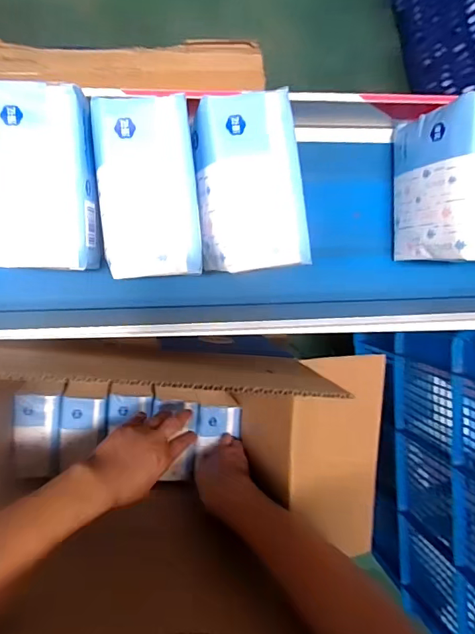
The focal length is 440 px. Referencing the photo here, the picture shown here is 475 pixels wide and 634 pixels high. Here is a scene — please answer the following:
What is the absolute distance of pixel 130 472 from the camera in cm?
46.6

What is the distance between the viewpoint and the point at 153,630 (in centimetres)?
50.0

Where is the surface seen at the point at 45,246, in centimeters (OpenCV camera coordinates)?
(-12.9, -4.8, 27.2)

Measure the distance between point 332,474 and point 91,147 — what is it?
41.6cm

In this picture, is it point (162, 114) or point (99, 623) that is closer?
point (162, 114)

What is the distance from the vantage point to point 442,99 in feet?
1.15

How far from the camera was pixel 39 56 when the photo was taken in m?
0.62

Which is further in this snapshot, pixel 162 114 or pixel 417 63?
pixel 417 63

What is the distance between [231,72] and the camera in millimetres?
676

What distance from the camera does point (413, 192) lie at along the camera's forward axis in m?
0.38

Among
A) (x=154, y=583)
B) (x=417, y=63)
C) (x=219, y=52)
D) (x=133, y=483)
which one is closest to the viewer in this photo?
(x=133, y=483)

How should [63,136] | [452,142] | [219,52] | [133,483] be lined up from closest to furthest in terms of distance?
[63,136]
[452,142]
[133,483]
[219,52]

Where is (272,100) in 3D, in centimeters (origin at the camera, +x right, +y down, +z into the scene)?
(2.0, -14.6, 29.2)

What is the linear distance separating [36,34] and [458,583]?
143.1 cm

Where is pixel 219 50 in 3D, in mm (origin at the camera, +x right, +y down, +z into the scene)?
(-36, -431, 683)

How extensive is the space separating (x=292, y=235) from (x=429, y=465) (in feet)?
2.06

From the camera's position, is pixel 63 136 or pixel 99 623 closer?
pixel 63 136

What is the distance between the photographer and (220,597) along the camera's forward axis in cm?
52.3

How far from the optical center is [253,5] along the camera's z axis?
110.2 cm

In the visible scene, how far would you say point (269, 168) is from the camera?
302 mm

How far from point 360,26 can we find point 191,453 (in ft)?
4.01

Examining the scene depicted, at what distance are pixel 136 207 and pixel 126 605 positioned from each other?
0.46 metres

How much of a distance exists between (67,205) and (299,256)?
16.2 cm
